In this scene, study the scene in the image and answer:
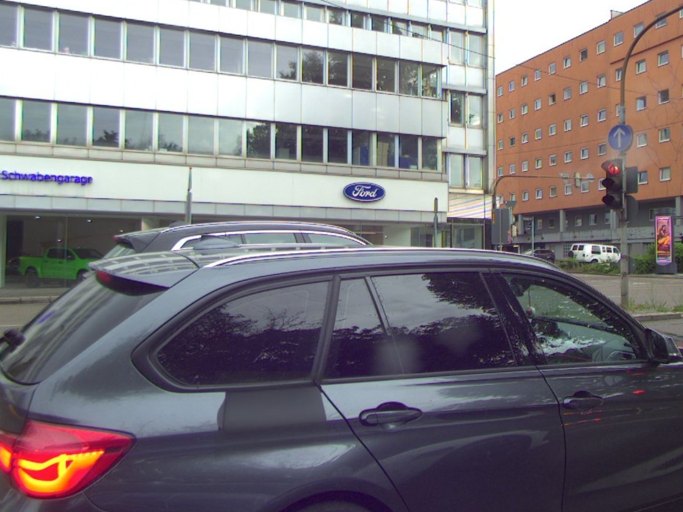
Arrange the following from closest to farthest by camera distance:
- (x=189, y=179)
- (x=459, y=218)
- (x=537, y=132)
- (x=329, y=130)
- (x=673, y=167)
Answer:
(x=189, y=179) < (x=329, y=130) < (x=459, y=218) < (x=673, y=167) < (x=537, y=132)

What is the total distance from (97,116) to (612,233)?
58.4 meters

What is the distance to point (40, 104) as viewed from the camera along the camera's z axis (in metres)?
25.3

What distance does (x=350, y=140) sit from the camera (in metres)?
29.6

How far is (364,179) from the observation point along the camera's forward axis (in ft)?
88.6

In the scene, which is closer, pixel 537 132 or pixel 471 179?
pixel 471 179

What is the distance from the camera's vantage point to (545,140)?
76446mm

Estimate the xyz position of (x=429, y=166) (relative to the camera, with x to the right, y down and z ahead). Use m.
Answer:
(4.37, -4.27, 28.65)

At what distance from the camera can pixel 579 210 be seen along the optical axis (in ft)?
246

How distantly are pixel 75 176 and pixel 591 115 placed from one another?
62.9 metres

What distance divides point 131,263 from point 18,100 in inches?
942

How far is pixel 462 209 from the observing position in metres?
33.1

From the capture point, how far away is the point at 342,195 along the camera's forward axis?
2678 centimetres

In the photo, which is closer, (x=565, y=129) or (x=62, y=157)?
(x=62, y=157)

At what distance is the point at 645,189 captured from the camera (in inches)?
2443

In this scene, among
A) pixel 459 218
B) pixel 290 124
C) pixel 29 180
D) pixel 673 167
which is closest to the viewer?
pixel 29 180

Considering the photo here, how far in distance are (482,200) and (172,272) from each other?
108ft

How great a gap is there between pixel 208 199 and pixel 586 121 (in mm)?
58936

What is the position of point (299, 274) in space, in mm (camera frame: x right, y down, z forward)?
(-156, 65, 2157)

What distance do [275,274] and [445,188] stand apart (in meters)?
31.4

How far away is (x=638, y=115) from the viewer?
206ft

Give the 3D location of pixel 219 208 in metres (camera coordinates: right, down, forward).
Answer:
(-5.20, -1.97, 24.81)

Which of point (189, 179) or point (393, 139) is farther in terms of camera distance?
point (393, 139)
